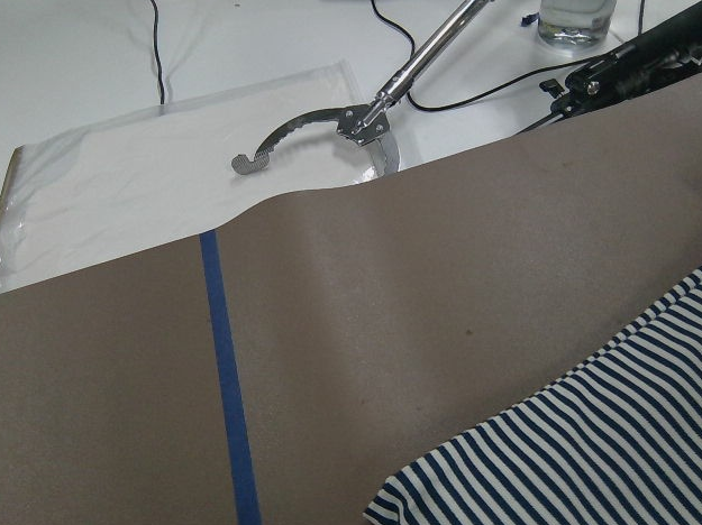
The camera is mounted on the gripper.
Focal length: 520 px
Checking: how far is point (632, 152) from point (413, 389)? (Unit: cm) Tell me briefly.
Roughly 19.5cm in a straight line.
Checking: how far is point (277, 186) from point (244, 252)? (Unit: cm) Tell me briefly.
Roughly 18.4cm in a straight line.
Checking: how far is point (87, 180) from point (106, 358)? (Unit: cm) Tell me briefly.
Roughly 30.2cm in a straight line.
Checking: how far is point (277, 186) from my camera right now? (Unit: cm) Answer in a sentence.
The depth is 48.0cm.
